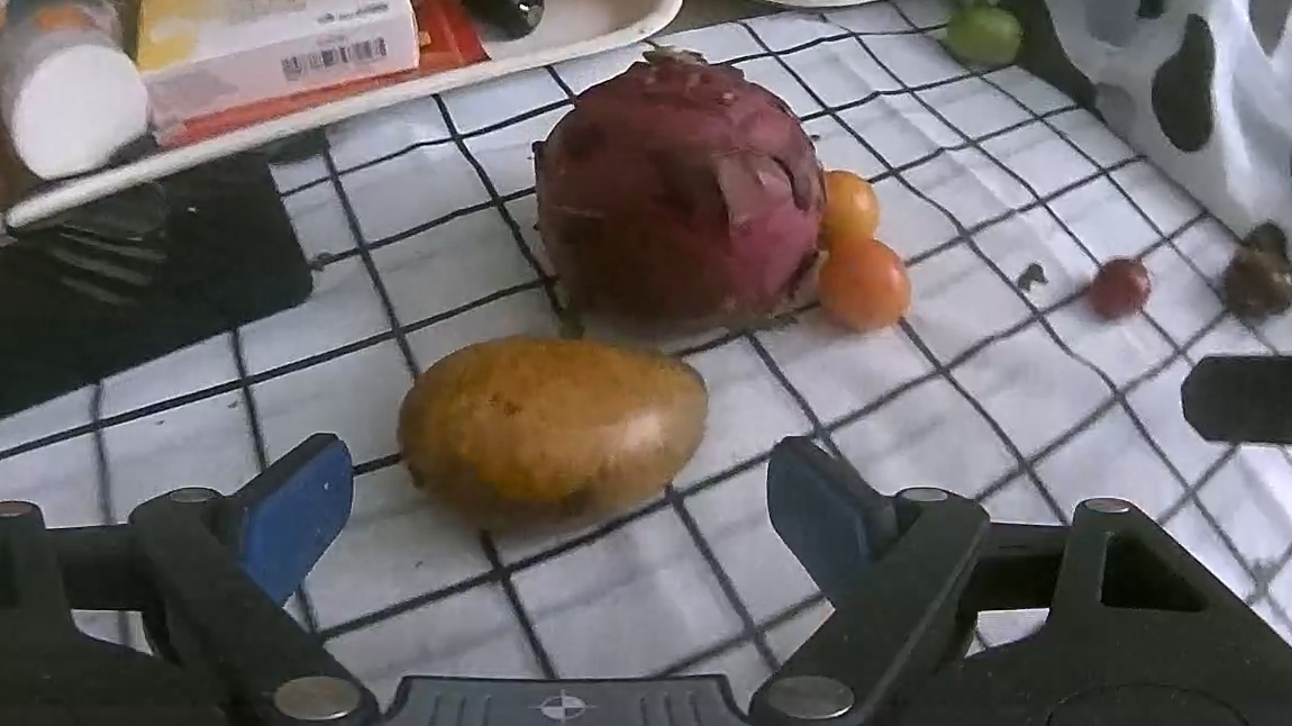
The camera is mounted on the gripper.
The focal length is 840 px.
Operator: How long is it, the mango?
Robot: About 0.072 m.
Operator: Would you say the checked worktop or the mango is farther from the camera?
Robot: The checked worktop.
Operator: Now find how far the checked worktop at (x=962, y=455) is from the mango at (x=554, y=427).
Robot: About 0.119 m.
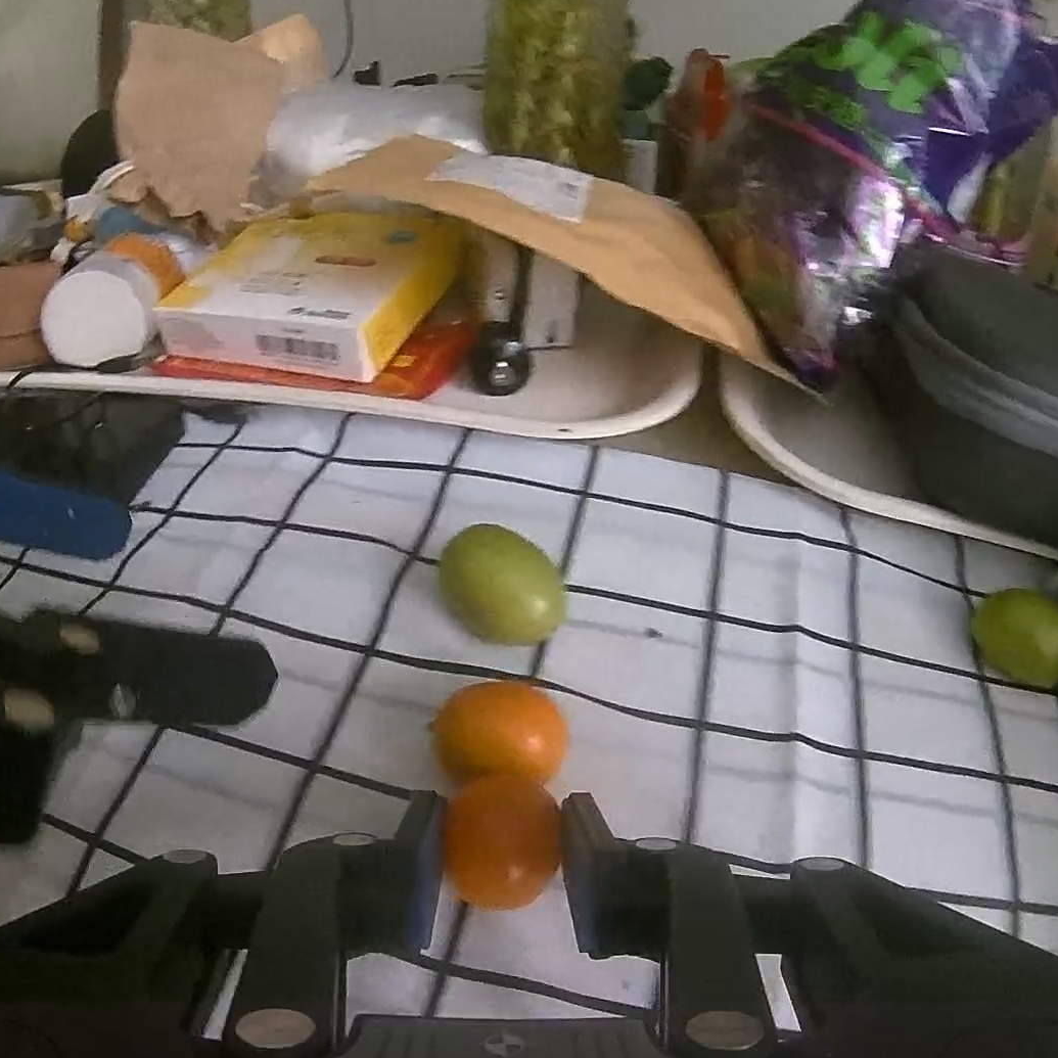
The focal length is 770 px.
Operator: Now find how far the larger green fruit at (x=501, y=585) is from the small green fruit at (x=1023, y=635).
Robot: About 0.163 m.
